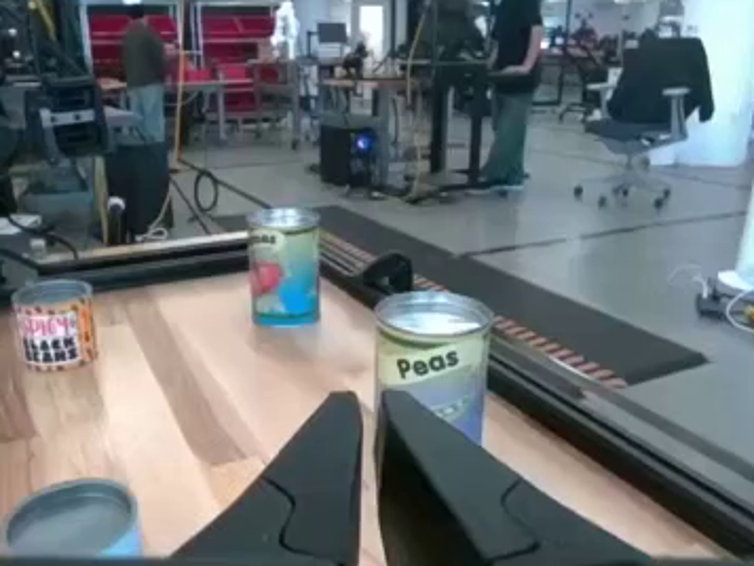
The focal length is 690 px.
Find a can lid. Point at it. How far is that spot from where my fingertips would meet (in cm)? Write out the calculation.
Where the fingertips would meet: at (375, 425), depth ≈ 10.9 cm
Can lid: at (425, 313), depth ≈ 39.7 cm
Forward = object depth - fingertip depth = 39.7 - 10.9 = 28.8 cm
Right of the fingertips ≈ 5.7 cm
Down from the fingertips ≈ -1.6 cm
Total distance = √(forward² + right² + down²) = √(28.8² + 5.7² + (-1.6)²) = 29.4 cm
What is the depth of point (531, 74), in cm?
433.9
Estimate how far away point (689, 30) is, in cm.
448.6
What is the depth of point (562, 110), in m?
5.348
